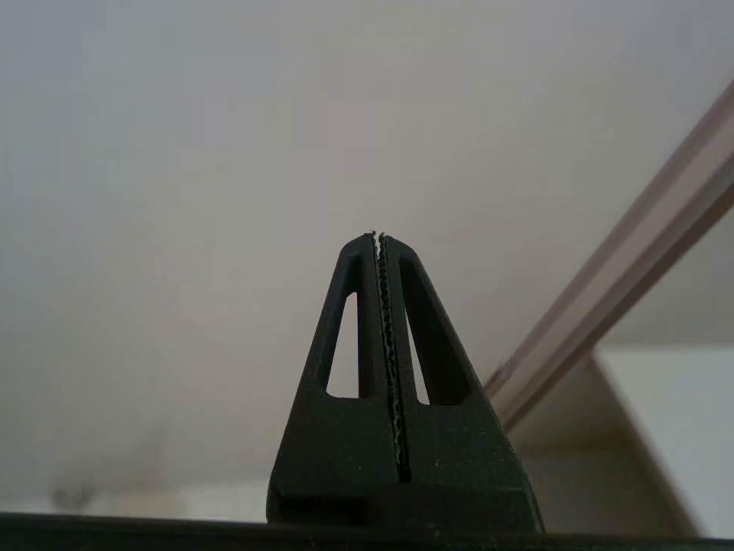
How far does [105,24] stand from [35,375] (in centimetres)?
38.2

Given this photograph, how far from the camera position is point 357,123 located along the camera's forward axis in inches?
13.46

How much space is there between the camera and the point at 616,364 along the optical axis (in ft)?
2.184

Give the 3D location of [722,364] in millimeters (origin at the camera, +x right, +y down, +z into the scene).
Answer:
(489, 123, 717)

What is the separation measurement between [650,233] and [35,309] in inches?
23.27

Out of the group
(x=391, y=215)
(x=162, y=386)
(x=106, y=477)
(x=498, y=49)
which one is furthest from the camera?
(x=106, y=477)

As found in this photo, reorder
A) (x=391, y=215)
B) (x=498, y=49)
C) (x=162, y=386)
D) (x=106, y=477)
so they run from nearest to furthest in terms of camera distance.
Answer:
(x=498, y=49)
(x=391, y=215)
(x=162, y=386)
(x=106, y=477)

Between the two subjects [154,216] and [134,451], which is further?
[134,451]

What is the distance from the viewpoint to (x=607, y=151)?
0.430 meters

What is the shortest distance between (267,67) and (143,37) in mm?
71

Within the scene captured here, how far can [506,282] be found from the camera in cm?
55.0

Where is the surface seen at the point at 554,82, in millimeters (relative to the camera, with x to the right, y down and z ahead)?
(132, -137, 360)

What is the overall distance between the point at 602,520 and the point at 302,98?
940mm

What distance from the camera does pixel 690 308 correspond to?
2.046 feet

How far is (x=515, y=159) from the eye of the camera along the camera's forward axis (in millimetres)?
409

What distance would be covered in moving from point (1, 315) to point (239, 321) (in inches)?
8.12

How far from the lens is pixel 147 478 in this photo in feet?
2.381

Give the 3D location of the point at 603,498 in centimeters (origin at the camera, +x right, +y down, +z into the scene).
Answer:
(43.3, 41.1, 93.9)

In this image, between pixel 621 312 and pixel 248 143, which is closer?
pixel 248 143

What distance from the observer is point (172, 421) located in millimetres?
609

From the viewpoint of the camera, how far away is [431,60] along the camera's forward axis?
0.321 m

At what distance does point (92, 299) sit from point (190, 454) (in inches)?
14.74
